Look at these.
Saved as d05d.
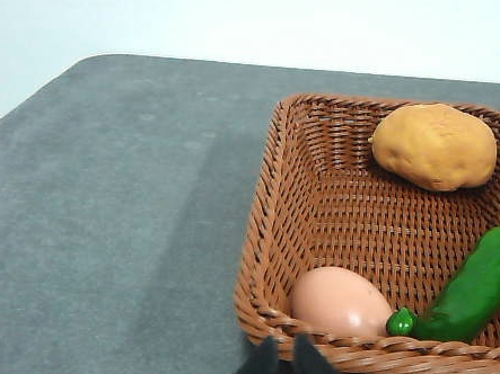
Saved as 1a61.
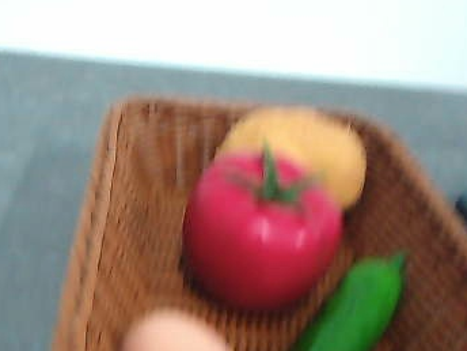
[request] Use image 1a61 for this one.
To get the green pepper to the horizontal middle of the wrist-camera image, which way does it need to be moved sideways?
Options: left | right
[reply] left
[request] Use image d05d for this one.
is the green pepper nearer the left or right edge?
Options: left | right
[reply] right
